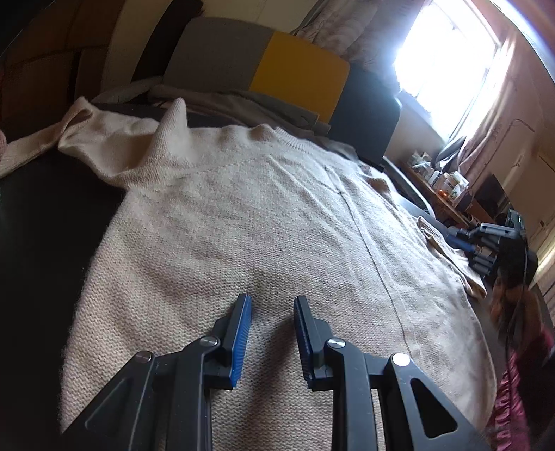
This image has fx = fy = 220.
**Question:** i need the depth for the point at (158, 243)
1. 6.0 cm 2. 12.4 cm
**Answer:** 2

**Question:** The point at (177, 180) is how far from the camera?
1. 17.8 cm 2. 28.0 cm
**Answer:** 1

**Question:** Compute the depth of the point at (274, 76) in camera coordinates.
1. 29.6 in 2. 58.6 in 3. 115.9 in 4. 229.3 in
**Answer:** 1

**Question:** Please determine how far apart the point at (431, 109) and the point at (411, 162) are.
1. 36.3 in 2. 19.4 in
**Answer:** 2

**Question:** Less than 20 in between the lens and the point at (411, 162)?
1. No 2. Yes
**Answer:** 1

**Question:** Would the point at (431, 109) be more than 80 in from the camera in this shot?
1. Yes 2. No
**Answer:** 2

